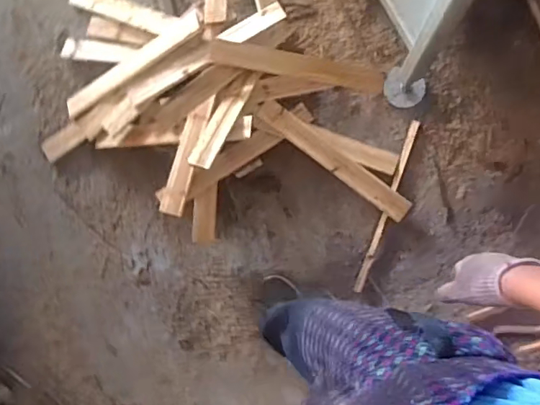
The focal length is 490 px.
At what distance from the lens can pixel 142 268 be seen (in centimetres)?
144.3

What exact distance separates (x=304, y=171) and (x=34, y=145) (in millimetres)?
849

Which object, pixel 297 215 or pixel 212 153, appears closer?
pixel 212 153

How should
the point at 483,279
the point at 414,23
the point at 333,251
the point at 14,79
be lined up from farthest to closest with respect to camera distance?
the point at 14,79
the point at 333,251
the point at 414,23
the point at 483,279

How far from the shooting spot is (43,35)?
1.554 meters

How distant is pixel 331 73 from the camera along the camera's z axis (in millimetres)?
1472

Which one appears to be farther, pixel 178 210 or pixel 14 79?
pixel 14 79

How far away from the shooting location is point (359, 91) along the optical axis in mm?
1463

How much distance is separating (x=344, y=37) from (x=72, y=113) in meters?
0.848

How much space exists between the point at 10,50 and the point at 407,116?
124.3 centimetres

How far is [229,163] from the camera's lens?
138.2cm

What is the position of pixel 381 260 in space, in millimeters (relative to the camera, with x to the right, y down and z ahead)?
(310, 166, 1395)

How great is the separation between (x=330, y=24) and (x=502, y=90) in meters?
0.517

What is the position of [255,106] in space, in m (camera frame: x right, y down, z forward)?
(-0.043, -0.265, 1.397)

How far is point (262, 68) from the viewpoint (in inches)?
56.99

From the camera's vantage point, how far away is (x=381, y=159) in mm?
1433

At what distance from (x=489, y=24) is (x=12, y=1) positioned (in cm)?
145.5

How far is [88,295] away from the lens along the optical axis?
4.697ft

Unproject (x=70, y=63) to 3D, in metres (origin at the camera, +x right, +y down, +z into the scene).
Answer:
(-0.624, -0.432, 1.529)

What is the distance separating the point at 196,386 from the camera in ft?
4.495

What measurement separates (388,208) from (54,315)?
1.023m

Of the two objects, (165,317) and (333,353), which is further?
(165,317)

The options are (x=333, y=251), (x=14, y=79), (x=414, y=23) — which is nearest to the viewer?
(x=414, y=23)
